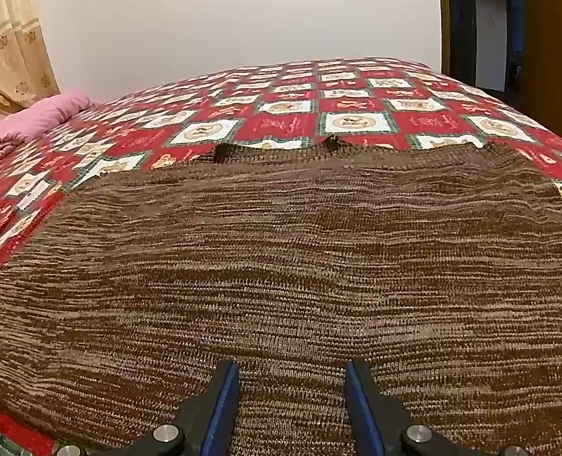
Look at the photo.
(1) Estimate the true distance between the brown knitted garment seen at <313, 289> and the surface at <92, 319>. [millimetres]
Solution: About 115 mm
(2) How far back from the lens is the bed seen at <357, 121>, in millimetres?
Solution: About 394 mm
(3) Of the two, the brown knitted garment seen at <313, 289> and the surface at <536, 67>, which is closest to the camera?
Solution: The brown knitted garment seen at <313, 289>
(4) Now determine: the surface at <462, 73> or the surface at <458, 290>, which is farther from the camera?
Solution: The surface at <462, 73>
